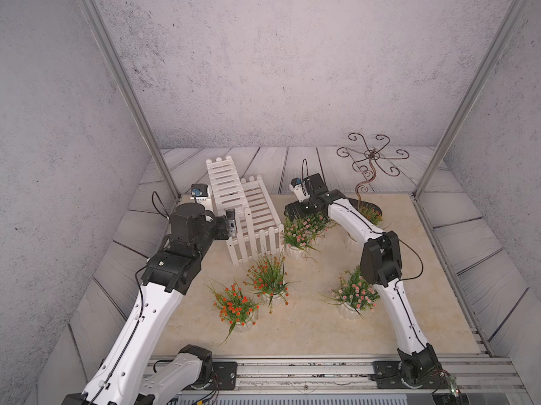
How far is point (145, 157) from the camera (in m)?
1.020
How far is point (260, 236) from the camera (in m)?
0.911
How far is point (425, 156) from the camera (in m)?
1.110
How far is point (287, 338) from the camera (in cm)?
82.1
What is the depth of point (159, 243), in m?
1.113
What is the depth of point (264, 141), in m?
1.059
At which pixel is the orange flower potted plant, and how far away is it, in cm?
(234, 309), 72.2 cm
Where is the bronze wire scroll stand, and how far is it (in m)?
(371, 155), 0.925 m
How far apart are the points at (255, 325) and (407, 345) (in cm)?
45.3
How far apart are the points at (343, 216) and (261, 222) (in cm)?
35.2
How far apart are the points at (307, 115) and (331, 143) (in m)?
0.165
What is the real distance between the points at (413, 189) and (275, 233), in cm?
76.5
